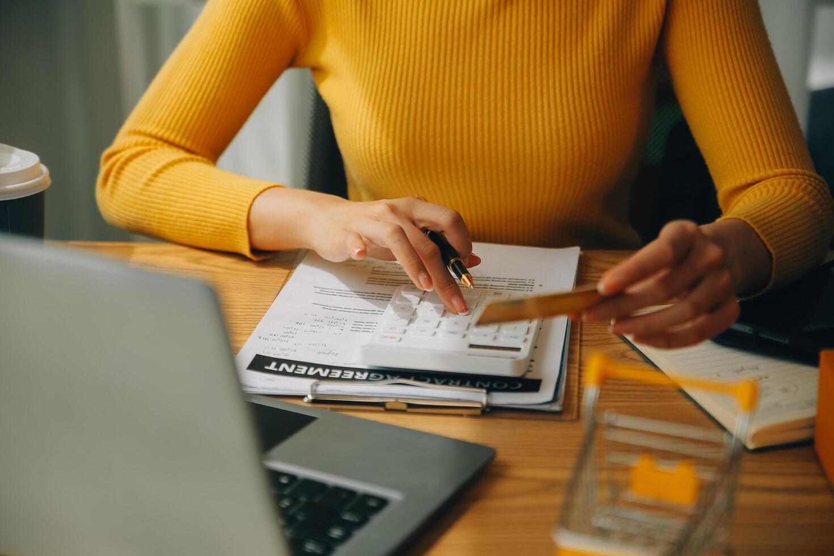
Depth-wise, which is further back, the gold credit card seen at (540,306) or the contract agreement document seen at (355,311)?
contract agreement document
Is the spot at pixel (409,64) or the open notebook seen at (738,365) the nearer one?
open notebook seen at (738,365)
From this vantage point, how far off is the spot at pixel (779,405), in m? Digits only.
0.718
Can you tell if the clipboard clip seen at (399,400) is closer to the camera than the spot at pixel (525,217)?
Yes.
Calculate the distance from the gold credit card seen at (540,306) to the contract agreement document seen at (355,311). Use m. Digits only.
0.281
